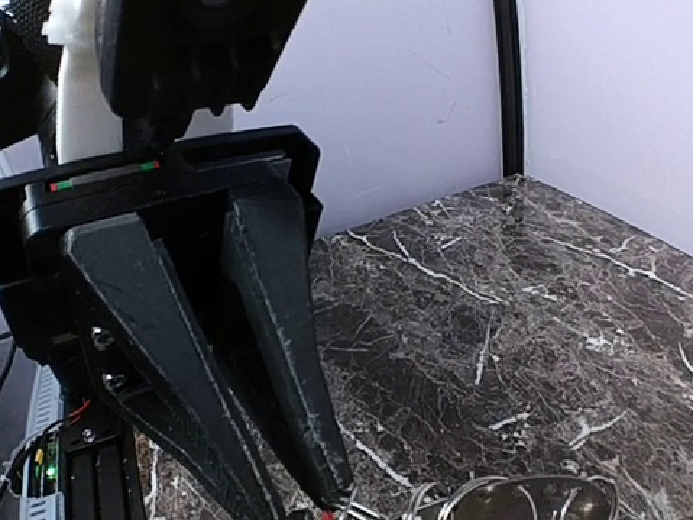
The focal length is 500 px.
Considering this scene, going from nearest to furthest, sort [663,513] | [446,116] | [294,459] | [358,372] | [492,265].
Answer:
[294,459], [663,513], [358,372], [492,265], [446,116]

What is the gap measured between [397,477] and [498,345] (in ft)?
0.605

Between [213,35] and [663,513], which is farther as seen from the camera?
[663,513]

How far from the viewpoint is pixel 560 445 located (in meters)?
0.367

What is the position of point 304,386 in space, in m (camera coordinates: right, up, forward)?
(-0.009, -0.027, 0.105)

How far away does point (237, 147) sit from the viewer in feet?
0.461

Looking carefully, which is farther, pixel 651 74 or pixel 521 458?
pixel 651 74

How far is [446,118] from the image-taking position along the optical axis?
0.810 m

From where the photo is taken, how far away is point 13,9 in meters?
0.137

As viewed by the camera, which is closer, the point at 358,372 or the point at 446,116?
the point at 358,372

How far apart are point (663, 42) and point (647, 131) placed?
13.0 centimetres

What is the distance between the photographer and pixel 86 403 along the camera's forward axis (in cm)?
46.3

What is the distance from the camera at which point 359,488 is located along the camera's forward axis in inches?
14.28

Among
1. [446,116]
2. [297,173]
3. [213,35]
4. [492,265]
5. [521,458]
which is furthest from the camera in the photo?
[446,116]

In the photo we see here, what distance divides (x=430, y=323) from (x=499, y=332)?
0.076 m

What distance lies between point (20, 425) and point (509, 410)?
515 mm

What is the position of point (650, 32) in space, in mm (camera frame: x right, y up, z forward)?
(408, 305, 534)

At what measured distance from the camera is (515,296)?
0.550 metres

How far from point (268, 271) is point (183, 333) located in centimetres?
2.5

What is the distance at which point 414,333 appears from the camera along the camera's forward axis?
52.2 centimetres

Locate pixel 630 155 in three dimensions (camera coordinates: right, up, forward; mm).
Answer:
(420, 156, 644)

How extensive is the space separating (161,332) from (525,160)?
883mm

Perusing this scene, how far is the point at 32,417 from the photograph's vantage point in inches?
18.18
